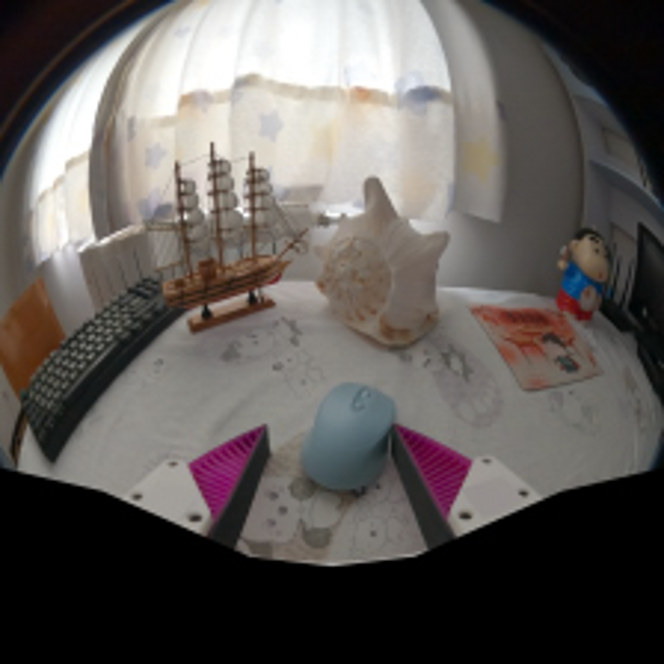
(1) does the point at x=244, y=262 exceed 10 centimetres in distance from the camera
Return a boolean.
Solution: true
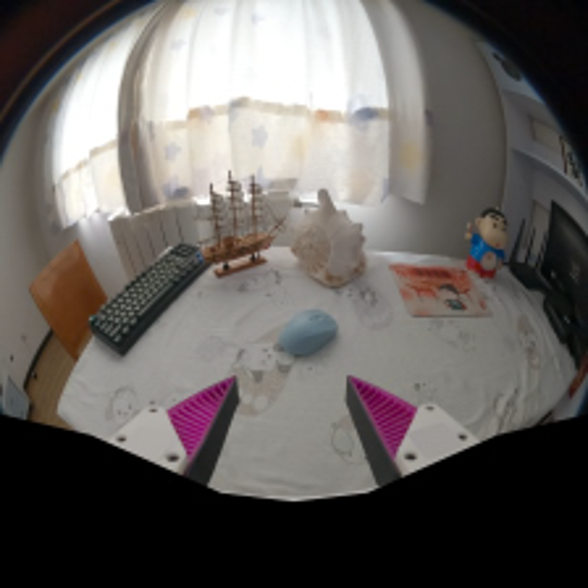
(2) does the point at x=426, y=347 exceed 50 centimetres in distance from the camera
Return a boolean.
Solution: false
